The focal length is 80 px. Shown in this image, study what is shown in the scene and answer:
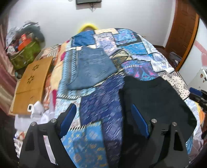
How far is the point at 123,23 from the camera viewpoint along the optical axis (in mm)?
1166

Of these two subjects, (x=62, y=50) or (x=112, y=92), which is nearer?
(x=112, y=92)

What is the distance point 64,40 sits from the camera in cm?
118.1

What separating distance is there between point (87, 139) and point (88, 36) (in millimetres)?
673

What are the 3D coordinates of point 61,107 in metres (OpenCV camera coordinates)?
(-0.177, 0.103, 0.287)

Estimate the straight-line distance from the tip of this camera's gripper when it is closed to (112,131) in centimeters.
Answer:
8.8

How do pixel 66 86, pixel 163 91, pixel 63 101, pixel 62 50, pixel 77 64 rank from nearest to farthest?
1. pixel 163 91
2. pixel 63 101
3. pixel 66 86
4. pixel 77 64
5. pixel 62 50

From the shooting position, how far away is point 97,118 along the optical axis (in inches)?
8.30

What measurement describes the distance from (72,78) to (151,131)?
0.394 m

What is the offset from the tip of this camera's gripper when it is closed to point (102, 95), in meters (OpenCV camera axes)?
(-0.004, 0.007, 0.138)

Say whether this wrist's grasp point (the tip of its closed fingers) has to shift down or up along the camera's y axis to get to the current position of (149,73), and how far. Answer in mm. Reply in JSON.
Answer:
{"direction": "up", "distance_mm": 82}

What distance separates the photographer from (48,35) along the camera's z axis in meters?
0.987

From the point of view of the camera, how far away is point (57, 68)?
1.392 feet

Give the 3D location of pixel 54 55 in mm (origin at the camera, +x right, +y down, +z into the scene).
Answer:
(-489, -270, 640)

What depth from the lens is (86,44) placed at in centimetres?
54.7

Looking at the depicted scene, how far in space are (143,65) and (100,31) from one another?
1.719 ft

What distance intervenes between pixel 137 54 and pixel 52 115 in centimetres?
50.8

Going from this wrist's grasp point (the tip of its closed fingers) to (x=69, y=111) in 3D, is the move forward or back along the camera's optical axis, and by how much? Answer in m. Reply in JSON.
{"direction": "back", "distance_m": 0.046}

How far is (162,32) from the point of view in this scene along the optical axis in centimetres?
132.9

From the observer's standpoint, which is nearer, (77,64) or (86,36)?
(77,64)

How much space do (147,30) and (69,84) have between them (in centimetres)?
191.7

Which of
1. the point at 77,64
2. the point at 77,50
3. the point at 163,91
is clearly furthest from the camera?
the point at 77,50

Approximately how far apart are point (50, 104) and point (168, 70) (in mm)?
690

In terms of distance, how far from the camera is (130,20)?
1.104 metres

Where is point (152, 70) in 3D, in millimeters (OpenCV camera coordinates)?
(236, -63, 330)

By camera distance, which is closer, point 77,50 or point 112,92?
point 112,92

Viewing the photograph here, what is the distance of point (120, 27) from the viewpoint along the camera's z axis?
4.008ft
